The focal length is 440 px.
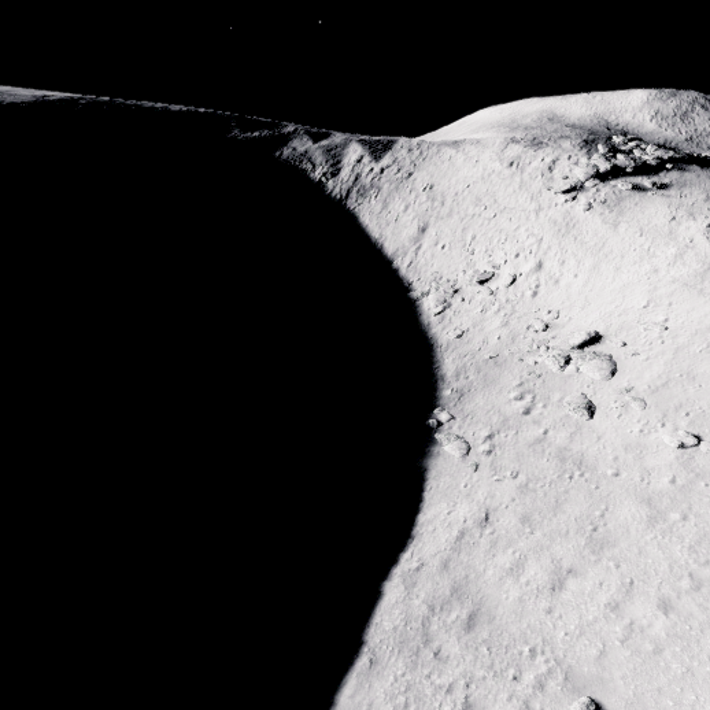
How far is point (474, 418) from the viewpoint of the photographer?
61.7 feet

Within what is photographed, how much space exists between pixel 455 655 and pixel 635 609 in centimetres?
429

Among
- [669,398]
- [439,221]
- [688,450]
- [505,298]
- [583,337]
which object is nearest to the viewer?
[688,450]

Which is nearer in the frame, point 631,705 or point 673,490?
point 631,705

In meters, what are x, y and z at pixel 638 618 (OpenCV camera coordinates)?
(6.37, 5.90, 9.26)

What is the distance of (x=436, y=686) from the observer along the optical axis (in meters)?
8.76

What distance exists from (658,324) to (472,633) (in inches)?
703

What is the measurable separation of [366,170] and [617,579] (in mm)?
38131

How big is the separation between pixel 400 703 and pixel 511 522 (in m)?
6.30

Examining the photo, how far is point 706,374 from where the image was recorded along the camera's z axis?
16952 millimetres

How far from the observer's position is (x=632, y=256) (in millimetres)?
25443

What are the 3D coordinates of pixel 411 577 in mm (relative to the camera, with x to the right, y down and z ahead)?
(1596, 6075, 11722)

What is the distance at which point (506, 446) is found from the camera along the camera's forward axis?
1673 cm

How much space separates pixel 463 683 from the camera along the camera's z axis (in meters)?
8.72

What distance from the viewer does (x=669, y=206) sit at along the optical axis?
90.8 ft

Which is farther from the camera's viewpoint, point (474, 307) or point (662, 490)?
point (474, 307)

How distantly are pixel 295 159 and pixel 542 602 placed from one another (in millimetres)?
41953

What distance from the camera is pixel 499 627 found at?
9.87 meters

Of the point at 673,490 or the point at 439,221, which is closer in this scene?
the point at 673,490

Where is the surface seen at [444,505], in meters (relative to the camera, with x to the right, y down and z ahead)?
(3.07, 5.03, 14.41)

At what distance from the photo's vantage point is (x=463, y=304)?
27644mm

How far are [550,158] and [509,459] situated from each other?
2926cm

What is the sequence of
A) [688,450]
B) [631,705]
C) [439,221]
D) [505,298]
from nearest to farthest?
[631,705] < [688,450] < [505,298] < [439,221]
